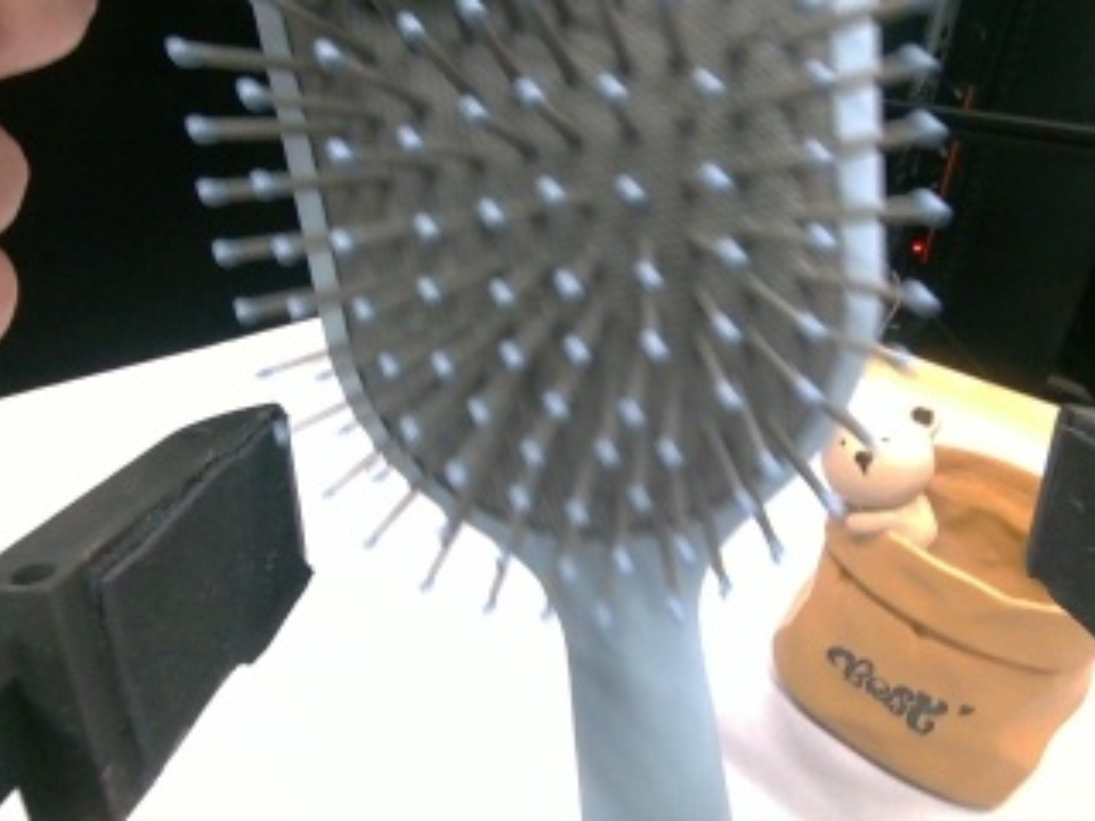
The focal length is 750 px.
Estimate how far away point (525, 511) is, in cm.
10.0
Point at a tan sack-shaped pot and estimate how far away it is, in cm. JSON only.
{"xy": [932, 655], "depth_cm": 18.9}
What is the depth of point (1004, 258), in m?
1.57
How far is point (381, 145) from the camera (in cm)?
8.2
